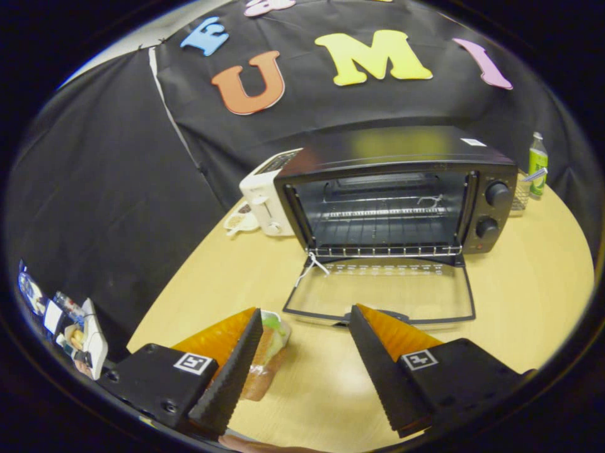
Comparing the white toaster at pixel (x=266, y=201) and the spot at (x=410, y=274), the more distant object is the white toaster at pixel (x=266, y=201).
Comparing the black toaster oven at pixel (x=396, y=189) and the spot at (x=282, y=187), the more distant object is the black toaster oven at pixel (x=396, y=189).
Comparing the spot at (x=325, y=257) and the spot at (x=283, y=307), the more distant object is the spot at (x=325, y=257).
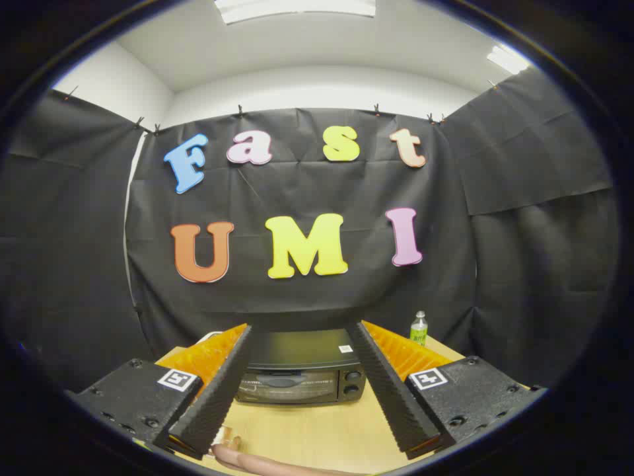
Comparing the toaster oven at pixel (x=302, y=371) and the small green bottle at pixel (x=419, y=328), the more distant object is the small green bottle.
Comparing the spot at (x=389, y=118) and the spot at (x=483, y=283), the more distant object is the spot at (x=389, y=118).
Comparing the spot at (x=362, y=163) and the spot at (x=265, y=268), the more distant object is the spot at (x=362, y=163).
